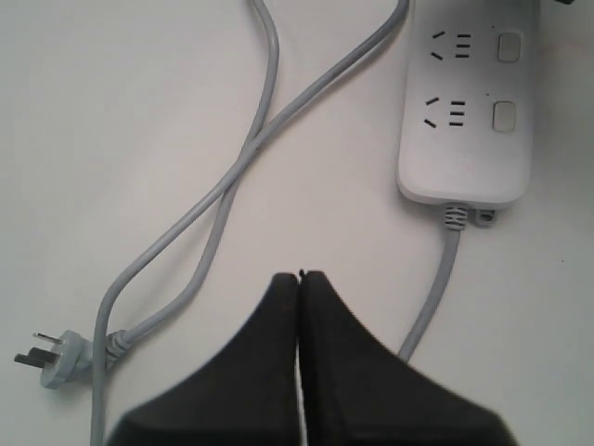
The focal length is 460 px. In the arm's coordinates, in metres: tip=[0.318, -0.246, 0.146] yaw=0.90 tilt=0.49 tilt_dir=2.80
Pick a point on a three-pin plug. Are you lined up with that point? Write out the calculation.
Three-pin plug: pixel (51, 357)
Spot straight below the gripper: (343, 281)
Gap right in the picture ≈ -0.182 m
Gap up in the picture ≈ -0.047 m
Picture right, in the arm's axes = (cos(yaw), sin(yaw)) = (cos(0.90), sin(0.90)) = (0.622, 0.783)
Picture up, in the arm's axes = (-sin(yaw), cos(yaw)) = (-0.783, 0.622)
Move = gap right × picture right + gap up × picture up = -0.182 × (0.622, 0.783) + (-0.047) × (-0.783, 0.622) = (-0.076, -0.172) m
Target = tip + move = (0.318, -0.246) + (-0.076, -0.172) = (0.242, -0.418) m
Length of the move = √((-0.076)² + (-0.172)²) = 0.188 m
Lined up (within 0.02 m)? 0.188 ≥ 0.02, so no
